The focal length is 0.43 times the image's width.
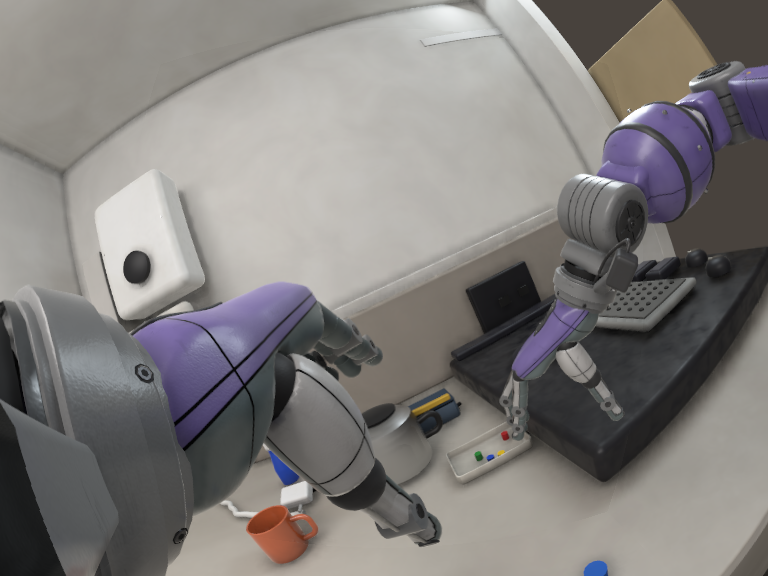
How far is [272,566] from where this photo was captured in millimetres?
421

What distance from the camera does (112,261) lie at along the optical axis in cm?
87.7

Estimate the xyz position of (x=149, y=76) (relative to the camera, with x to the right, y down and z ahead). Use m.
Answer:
(-0.987, -0.890, 0.942)

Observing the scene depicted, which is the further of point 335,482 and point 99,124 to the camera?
point 99,124

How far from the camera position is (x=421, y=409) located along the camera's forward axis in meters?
0.746

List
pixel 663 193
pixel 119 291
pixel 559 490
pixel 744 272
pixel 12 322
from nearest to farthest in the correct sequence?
pixel 12 322 < pixel 663 193 < pixel 559 490 < pixel 744 272 < pixel 119 291

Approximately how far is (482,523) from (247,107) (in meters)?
1.520

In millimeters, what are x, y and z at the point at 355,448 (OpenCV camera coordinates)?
(-8, 47, 89)

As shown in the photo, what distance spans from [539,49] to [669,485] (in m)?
1.666

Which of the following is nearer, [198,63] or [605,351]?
[605,351]

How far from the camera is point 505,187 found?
4.085 feet

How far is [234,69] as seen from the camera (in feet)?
3.799

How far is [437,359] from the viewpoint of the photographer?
1.049 m

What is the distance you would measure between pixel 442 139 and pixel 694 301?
106.3cm

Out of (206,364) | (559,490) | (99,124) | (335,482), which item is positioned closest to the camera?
(206,364)

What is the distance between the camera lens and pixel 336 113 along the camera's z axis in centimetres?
119.2

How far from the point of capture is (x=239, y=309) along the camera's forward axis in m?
0.088

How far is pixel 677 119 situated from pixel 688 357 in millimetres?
371

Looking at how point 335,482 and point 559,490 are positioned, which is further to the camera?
point 559,490

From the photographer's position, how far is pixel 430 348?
41.28 inches

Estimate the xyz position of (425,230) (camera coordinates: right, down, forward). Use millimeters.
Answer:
(154, -213, 1205)

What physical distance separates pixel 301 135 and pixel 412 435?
1122 millimetres

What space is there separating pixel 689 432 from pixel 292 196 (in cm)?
128.6
